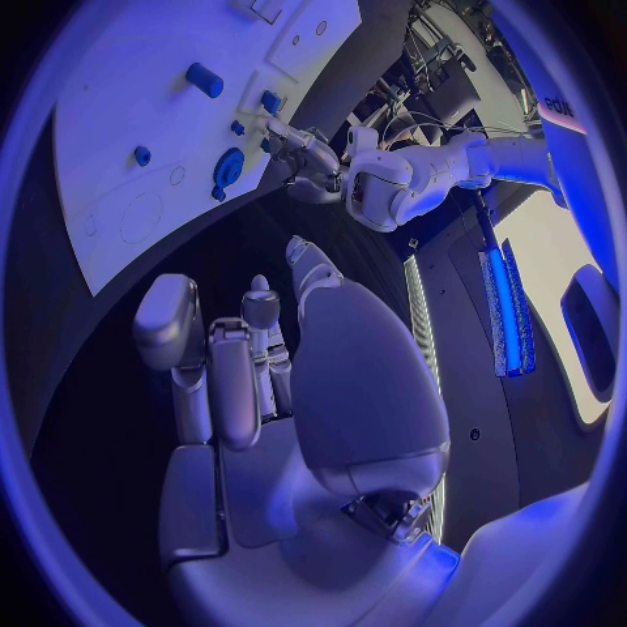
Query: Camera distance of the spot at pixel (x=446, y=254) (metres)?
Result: 1.99 metres
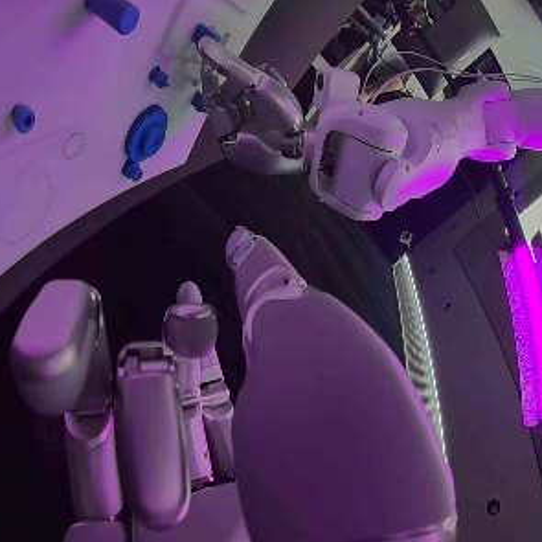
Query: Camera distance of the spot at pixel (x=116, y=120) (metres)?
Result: 0.21 metres
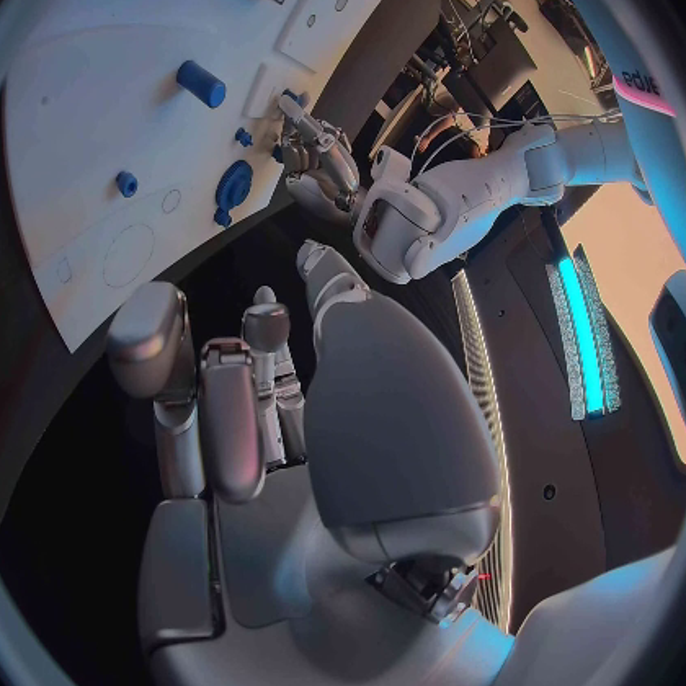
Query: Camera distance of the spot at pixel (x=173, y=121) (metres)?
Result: 0.10 metres
